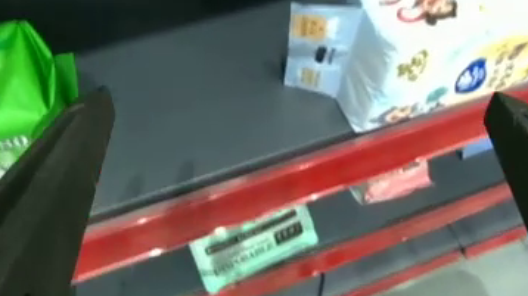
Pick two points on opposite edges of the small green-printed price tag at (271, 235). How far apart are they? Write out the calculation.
Physical size ≈ 17.7 cm
Edges: (200, 269), (310, 217)
Size in the image = √((310 − 200)² + (269 − 217)²) = 122 px
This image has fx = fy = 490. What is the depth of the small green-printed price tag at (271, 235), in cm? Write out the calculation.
Distance from the camera = focal length × physical size / size in the image = 490 × 17.7 / 122 = 71.1 cm
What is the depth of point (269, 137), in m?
0.36
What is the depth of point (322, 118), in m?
0.37
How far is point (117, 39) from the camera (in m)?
0.40
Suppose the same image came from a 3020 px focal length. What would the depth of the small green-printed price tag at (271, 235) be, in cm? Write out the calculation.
Distance from the camera = focal length × physical size / size in the image = 3020 × 17.7 / 122 = 438.1 cm
